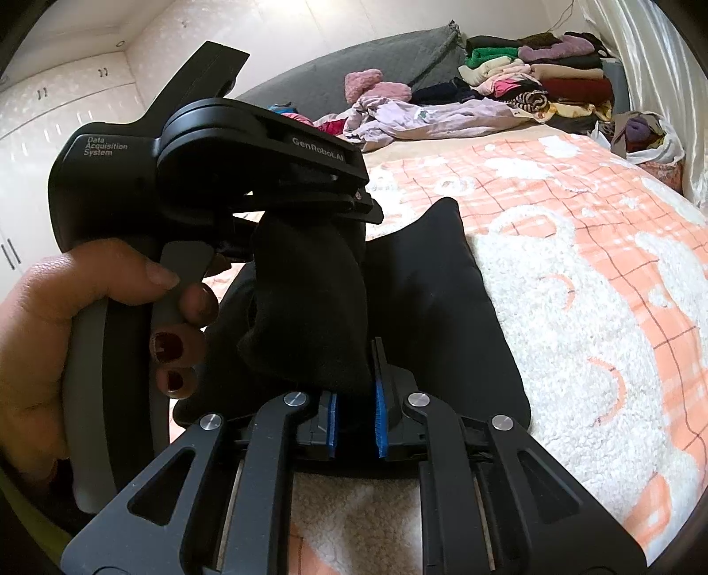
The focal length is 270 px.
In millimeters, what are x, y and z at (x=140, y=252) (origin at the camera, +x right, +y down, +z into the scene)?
(-74, -10, 74)

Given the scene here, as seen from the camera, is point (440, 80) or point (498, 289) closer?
point (498, 289)

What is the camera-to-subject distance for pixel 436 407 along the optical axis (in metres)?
0.073

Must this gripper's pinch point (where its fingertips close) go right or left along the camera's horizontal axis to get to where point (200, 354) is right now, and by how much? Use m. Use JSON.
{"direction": "left", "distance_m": 0.062}

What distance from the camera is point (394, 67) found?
143.5 cm

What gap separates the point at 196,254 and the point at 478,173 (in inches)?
16.43

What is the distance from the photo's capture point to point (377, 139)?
2.477ft

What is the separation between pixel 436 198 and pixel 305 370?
1.061ft

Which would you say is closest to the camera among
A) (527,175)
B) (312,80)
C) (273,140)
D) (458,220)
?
(273,140)

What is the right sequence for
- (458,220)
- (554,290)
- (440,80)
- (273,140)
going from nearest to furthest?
(273,140), (554,290), (458,220), (440,80)

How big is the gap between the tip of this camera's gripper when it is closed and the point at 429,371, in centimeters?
4.6

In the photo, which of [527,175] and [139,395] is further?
[527,175]

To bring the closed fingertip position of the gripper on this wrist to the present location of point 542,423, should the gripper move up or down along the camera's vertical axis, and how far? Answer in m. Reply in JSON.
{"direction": "down", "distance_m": 0.037}

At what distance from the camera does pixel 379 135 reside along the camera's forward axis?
0.781 meters

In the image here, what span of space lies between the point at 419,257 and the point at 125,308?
196mm

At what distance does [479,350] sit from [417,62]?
2.018 m

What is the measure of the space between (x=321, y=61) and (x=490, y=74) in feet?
4.013

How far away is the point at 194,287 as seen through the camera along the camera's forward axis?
0.090 meters

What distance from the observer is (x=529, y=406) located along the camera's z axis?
4.12 inches

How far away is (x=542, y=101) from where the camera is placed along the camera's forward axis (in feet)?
3.032

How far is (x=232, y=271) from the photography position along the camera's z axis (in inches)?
14.75

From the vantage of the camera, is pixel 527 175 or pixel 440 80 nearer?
pixel 527 175

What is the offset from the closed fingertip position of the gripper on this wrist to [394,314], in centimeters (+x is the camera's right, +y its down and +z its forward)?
(2.7, -1.5, 5.1)

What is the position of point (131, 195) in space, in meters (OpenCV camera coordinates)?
(-0.062, -0.024, 0.055)

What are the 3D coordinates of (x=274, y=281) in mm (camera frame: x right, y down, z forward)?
(-28, 0, 94)

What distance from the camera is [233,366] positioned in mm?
144

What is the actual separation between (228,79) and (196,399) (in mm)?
175
